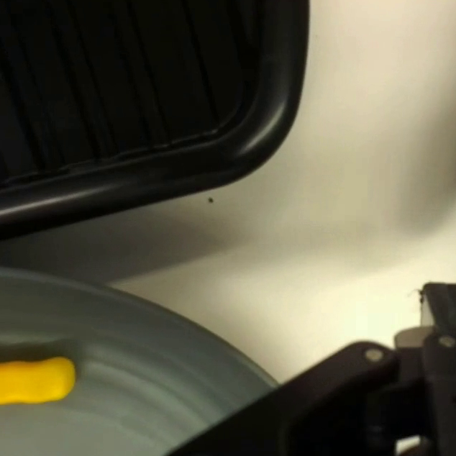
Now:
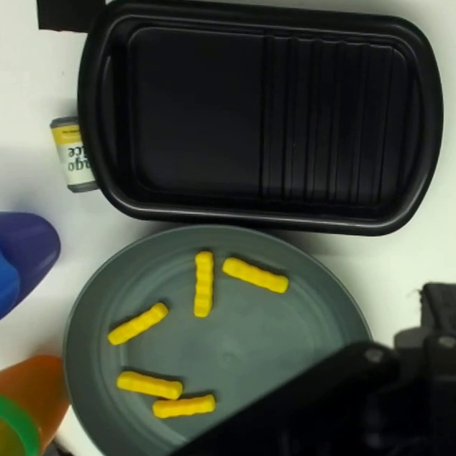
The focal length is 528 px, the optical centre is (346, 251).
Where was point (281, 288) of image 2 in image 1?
[58, 389]
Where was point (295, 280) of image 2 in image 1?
[93, 356]
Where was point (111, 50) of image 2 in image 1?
out of view
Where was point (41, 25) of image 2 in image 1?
out of view
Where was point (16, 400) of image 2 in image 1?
out of view
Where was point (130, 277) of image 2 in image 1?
out of view
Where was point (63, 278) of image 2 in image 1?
out of view
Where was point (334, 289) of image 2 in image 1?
[185, 344]
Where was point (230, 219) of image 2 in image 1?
out of view
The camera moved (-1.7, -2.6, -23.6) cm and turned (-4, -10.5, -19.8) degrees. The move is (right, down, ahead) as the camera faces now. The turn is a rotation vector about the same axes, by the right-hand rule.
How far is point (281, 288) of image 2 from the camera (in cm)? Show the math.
In image 1: (58, 389)
Lens distortion: small
With the camera's turn undone = (58, 389) rotated by (4, 10.5, 19.8) degrees = (154, 261)
Shift in x = 154 - 281 = -127 px
Pixels from centre = 154 - 346 = -192 px
Depth = (focal length * move right - pixels from centre * move ahead) / shift = (528 * (-1.7) - (-192) * (-23.6)) / (-127) = (-897.6 - 4531.2) / (-127) = -5428.8 / (-127) = 42.7 cm
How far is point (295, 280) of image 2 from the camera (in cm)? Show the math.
In image 1: (93, 356)
Lens distortion: small
With the camera's turn undone = (93, 356) rotated by (4, 10.5, 19.8) degrees = (190, 244)
Shift in x = 190 - 295 = -105 px
Pixels from centre = 190 - 346 = -156 px
Depth = (focal length * move right - pixels from centre * move ahead) / shift = (528 * (-1.7) - (-156) * (-23.6)) / (-105) = (-897.6 - 3681.6) / (-105) = -4579.2 / (-105) = 43.6 cm
